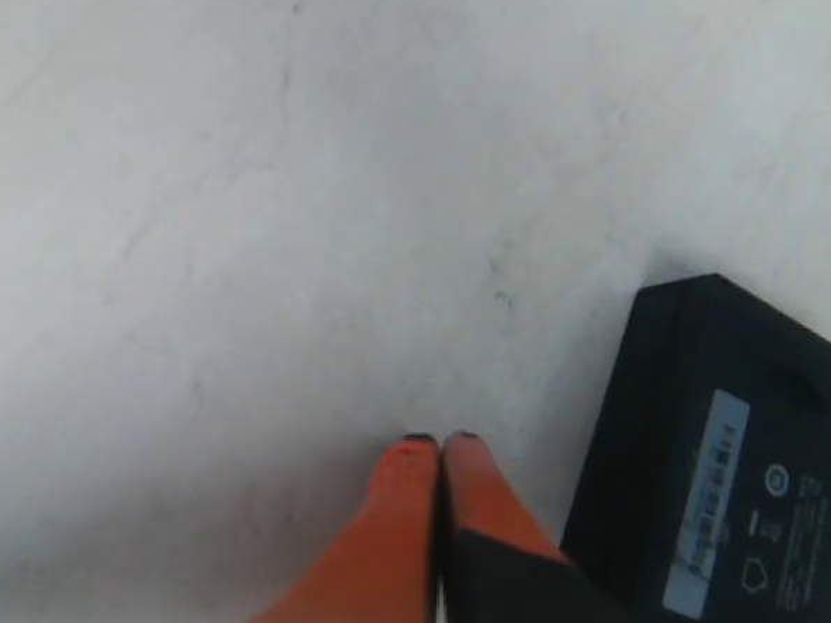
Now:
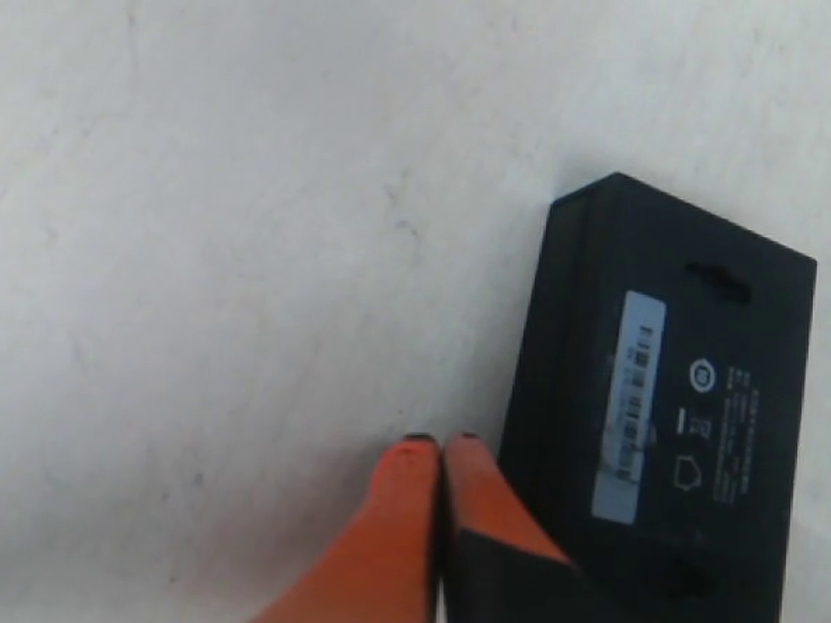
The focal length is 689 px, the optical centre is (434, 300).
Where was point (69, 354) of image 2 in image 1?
[188, 382]
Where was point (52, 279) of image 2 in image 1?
[183, 311]
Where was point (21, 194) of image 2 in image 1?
[166, 228]
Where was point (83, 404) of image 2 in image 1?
[194, 432]
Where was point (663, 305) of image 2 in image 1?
[747, 406]
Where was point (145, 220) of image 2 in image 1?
[271, 265]
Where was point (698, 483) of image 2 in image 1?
[764, 586]
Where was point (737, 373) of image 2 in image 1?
[809, 482]
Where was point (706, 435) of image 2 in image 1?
[776, 540]
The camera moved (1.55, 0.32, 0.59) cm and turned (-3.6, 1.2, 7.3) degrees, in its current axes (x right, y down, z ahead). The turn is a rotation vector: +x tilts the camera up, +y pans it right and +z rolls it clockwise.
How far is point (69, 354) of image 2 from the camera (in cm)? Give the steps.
Match in image 1: (188, 382)
Lens distortion: small
Corrected for the turn = (188, 382) rotated by (3.6, -1.2, -7.3) degrees = (183, 370)
Parallax in x = 183 - 69 = 114 px
Pixels from centre = 183 - 434 = -251 px
Depth = (focal length * move right - pixels from centre * move ahead) / parallax = (689 * 1.55 - (-251) * 0.59) / 114 = (1067.95 - (-148.09)) / 114 = 1216.04 / 114 = 10.7 cm
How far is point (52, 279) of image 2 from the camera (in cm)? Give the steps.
Match in image 1: (183, 311)
Lens distortion: small
Corrected for the turn = (183, 311) rotated by (3.6, -1.2, -7.3) degrees = (167, 301)
Parallax in x = 167 - 52 = 115 px
Pixels from centre = 167 - 434 = -267 px
Depth = (focal length * move right - pixels from centre * move ahead) / parallax = (689 * 1.55 - (-267) * 0.59) / 115 = (1067.95 - (-157.53)) / 115 = 1225.48 / 115 = 10.7 cm
